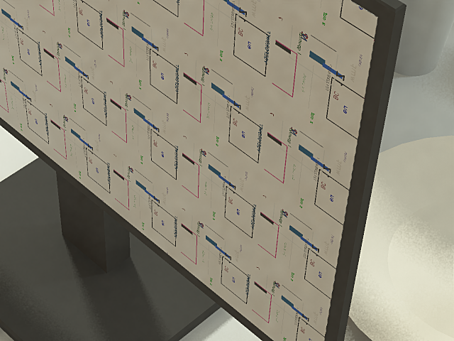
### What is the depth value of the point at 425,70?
It's about 1143 millimeters away.

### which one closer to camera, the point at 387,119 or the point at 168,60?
I'd say the point at 168,60.

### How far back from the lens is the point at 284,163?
It's about 675 millimeters away.

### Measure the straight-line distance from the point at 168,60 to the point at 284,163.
approx 96 millimeters

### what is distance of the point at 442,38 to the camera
The depth is 1116 millimeters.

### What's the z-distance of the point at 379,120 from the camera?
Roughly 601 millimeters from the viewpoint.

